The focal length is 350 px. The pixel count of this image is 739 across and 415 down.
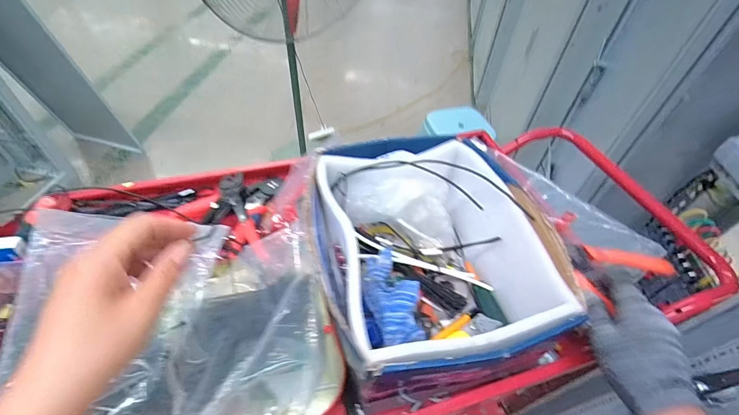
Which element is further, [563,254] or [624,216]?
[624,216]

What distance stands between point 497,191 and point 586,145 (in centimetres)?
39.4

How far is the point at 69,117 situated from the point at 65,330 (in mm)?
2122

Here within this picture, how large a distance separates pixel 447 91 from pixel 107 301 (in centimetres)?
255.6

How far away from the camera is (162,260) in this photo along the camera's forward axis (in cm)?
25.8

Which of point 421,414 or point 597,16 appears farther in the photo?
point 597,16

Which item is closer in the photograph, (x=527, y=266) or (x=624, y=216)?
(x=527, y=266)

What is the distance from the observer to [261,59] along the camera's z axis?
2.240 meters

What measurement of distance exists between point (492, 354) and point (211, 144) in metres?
2.235

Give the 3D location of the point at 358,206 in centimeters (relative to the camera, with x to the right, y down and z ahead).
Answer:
(-1.4, -0.1, 43.5)

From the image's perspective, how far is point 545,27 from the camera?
4.273ft

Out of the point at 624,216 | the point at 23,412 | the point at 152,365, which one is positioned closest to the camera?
the point at 23,412

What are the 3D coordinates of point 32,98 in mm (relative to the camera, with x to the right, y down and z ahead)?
(-1594, -516, 1644)

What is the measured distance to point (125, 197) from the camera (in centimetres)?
49.3

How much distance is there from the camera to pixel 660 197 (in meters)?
0.871

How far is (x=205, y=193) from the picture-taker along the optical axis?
536 millimetres

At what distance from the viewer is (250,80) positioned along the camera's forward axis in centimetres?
224.2

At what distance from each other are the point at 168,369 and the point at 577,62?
4.355ft

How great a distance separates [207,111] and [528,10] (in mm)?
1822

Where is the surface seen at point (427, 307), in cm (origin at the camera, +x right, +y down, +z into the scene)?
(6.9, 11.9, 41.4)

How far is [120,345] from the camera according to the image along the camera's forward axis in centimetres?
21.9

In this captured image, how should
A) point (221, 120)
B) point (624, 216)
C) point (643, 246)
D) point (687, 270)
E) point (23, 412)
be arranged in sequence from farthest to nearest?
point (221, 120) → point (624, 216) → point (687, 270) → point (643, 246) → point (23, 412)

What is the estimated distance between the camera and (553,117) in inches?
49.90
